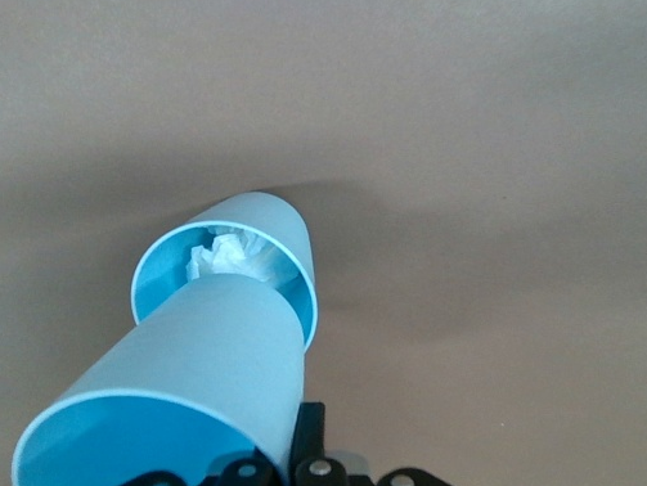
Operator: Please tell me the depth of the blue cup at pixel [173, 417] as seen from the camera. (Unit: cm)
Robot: 18.6 centimeters
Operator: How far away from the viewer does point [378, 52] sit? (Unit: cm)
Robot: 24.1 centimeters
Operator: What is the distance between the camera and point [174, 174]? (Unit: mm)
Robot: 265 millimeters
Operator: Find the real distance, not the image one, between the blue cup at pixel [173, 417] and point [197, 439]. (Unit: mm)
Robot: 13 millimeters
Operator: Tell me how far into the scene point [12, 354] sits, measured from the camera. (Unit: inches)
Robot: 12.2 inches
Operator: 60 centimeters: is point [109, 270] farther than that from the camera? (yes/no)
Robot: No
